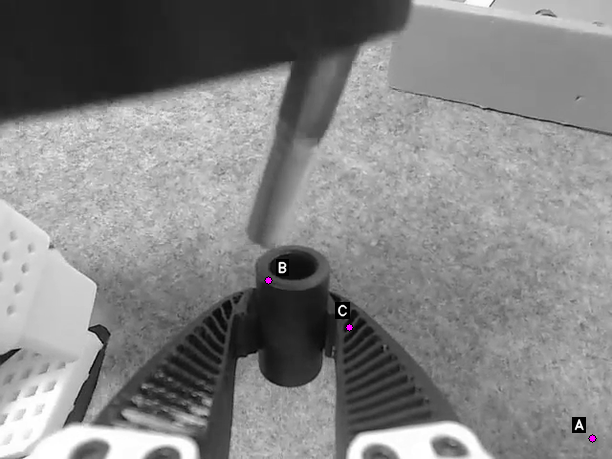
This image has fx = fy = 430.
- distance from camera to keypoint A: 19.7 centimeters
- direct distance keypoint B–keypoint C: 2.5 centimeters
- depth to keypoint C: 11.1 centimeters
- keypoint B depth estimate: 10.6 centimeters
